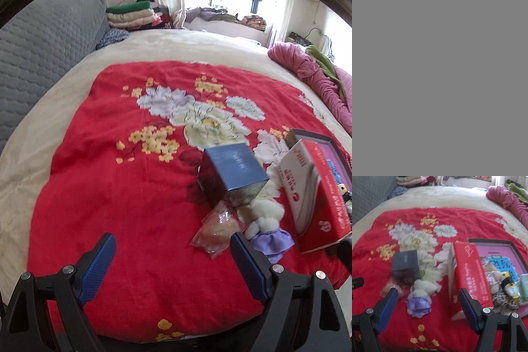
Looking at this photo, what's the depth of the red blanket seen at column 363, row 274? Round it. Write numbers in words.
twenty-nine centimetres
So which is further, the red box seen at column 468, row 274 or the dark box seen at column 405, row 263?
the dark box
Ranking pixel column 425, row 186 and the doll seen at column 420, row 298 by distance from the camera, which comes out farther?
pixel column 425, row 186
